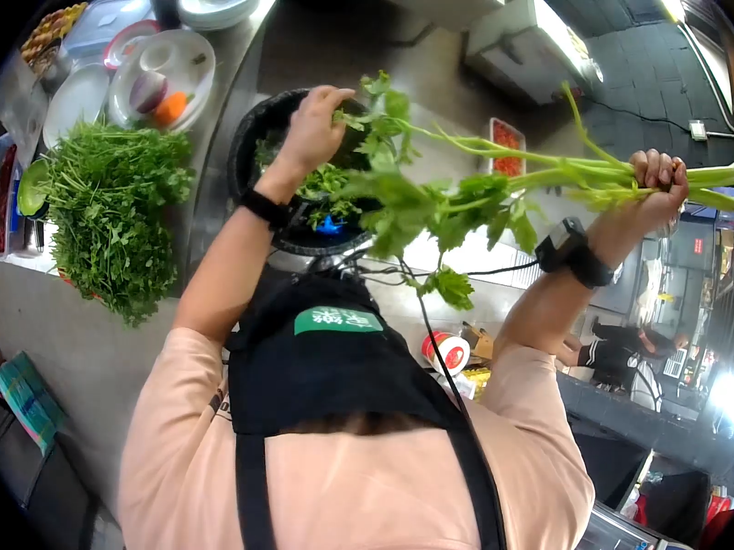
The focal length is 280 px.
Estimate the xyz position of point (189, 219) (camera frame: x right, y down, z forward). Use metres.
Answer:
(-0.369, -0.114, 0.494)

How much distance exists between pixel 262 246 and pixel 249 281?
43 millimetres

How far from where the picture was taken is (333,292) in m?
0.50

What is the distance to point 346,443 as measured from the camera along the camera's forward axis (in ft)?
0.63

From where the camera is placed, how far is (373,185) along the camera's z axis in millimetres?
212

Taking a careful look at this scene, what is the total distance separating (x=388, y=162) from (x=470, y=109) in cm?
213.8

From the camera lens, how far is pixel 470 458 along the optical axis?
0.606 feet

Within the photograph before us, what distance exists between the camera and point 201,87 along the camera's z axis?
1.465 feet

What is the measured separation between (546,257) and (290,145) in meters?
0.33

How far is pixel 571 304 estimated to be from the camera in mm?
281

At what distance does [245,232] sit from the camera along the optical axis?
0.925 ft

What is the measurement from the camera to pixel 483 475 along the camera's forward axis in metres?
0.17

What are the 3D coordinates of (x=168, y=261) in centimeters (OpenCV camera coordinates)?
(-36.2, -2.4, 41.9)

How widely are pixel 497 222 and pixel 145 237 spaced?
0.49 m

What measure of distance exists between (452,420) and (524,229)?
7.64 inches

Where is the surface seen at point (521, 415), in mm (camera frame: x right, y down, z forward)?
(159, 147, 235)

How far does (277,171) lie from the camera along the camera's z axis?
300 millimetres

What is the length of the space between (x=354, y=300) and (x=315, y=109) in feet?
1.07
